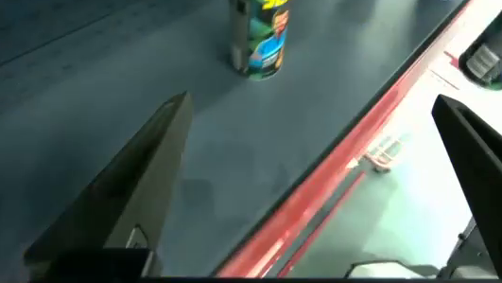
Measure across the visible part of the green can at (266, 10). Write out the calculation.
Actual size ≈ 5.9 cm
Edge pixels: (231, 10), (288, 10)
Apparent size = 288 − 231 = 57 px
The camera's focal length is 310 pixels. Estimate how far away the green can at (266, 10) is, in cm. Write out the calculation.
Depth = focal length × actual size ÷ apparent size = 310 × 5.9 ÷ 57 = 32.1 cm
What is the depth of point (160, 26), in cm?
43.7
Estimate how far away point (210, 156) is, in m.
0.34
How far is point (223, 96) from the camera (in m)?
0.38
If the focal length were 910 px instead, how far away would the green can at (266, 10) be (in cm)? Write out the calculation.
Depth = focal length × actual size ÷ apparent size = 910 × 5.9 ÷ 57 = 94.2 cm
